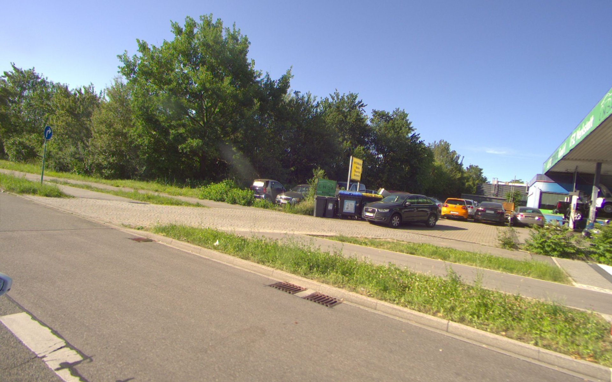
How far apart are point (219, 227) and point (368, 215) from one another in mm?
7640

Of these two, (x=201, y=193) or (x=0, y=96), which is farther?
(x=0, y=96)

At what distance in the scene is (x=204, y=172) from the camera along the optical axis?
85.5 feet

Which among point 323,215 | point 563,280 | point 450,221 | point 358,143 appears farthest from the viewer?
point 358,143

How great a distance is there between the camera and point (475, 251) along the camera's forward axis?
9571 millimetres

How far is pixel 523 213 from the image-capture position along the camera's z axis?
21.3 metres

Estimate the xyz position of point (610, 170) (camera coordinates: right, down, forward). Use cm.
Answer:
(2152, -201, 2231)

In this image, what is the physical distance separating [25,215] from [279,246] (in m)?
7.28

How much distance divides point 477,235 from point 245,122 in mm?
15921

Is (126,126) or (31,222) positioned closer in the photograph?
(31,222)

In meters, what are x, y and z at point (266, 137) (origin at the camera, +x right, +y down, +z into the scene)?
(-3.29, -4.83, 25.33)

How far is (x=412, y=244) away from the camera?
413 inches

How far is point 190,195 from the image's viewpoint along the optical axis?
19259 millimetres

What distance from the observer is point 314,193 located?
1728cm

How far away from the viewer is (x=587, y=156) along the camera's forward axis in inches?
739

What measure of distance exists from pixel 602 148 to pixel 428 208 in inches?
394

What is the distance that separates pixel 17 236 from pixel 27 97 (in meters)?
59.8

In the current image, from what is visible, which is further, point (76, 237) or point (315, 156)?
point (315, 156)

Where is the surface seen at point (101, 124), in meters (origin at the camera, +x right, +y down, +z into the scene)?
(-15.09, -5.33, 23.10)

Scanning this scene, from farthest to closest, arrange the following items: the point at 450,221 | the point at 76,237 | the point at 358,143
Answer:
the point at 358,143 → the point at 450,221 → the point at 76,237

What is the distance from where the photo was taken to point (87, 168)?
24110 mm

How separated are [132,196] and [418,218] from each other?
14.3m

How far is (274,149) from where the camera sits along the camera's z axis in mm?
25283
